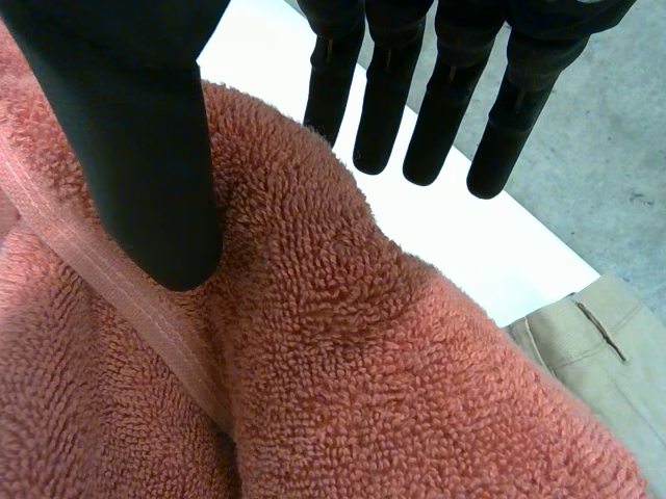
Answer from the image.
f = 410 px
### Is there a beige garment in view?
yep

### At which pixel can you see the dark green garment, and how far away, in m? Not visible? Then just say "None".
None

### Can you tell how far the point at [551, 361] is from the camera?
0.259 metres from the camera.

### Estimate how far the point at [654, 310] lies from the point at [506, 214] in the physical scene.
About 0.266 metres, straight-line.

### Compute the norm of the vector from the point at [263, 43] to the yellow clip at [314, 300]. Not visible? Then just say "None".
None

